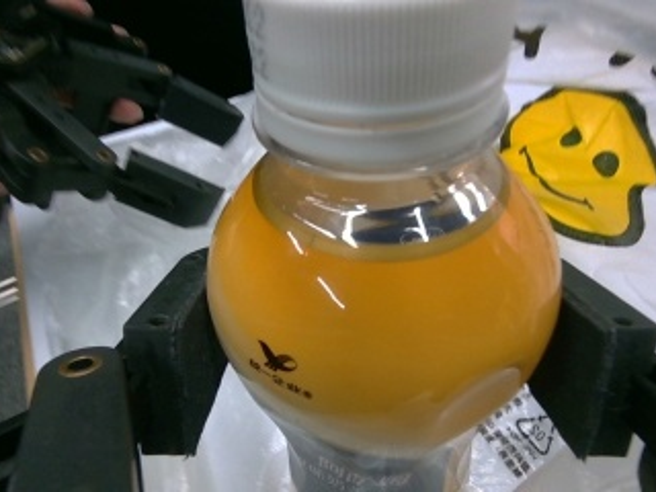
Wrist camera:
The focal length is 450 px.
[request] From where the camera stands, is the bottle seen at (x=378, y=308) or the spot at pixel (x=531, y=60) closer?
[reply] bottle seen at (x=378, y=308)
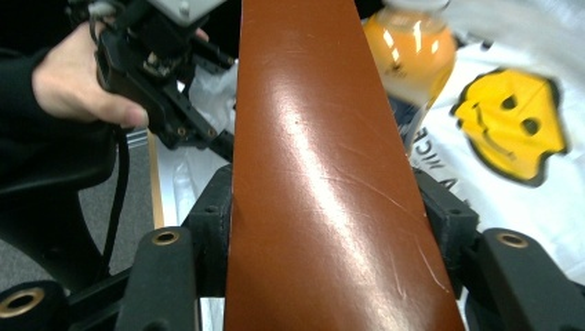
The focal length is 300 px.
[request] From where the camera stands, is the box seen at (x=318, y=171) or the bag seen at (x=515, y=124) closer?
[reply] box
